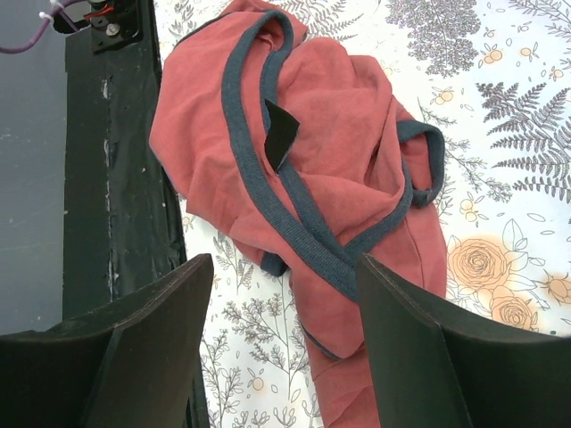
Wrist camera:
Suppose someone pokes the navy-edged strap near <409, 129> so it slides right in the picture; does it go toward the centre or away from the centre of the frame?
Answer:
Away from the centre
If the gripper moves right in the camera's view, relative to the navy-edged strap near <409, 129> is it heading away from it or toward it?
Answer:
Toward it
